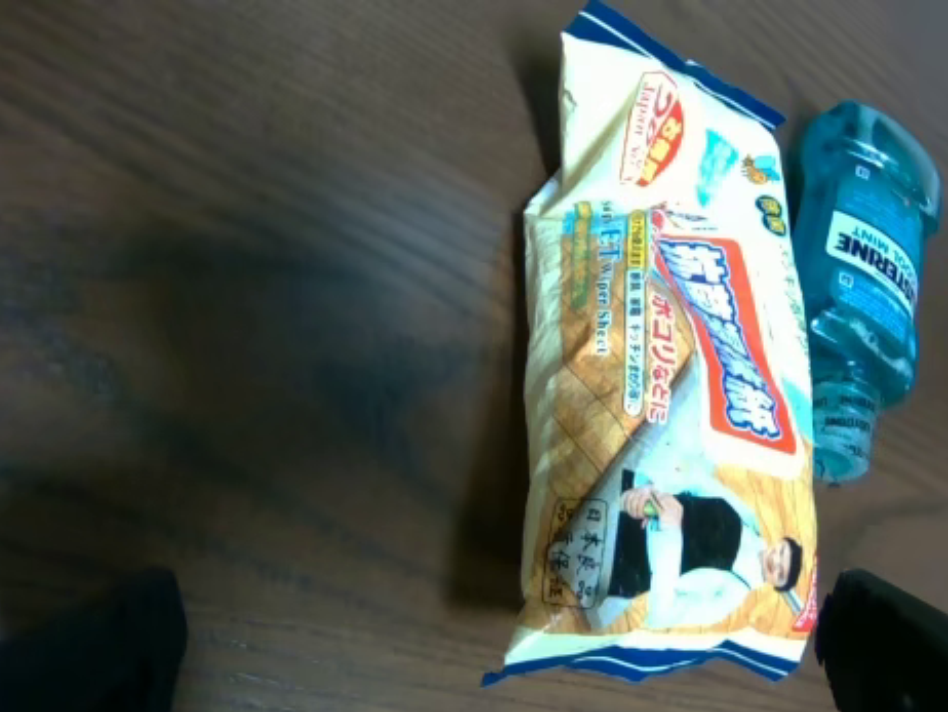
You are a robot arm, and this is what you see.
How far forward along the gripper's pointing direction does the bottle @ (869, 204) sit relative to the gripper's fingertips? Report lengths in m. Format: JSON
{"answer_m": 0.214}
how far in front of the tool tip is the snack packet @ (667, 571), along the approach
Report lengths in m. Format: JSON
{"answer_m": 0.060}
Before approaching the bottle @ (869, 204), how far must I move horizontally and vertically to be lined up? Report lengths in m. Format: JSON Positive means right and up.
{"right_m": 0.159, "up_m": 0.012}
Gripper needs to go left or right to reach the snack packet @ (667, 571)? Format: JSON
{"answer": "right"}
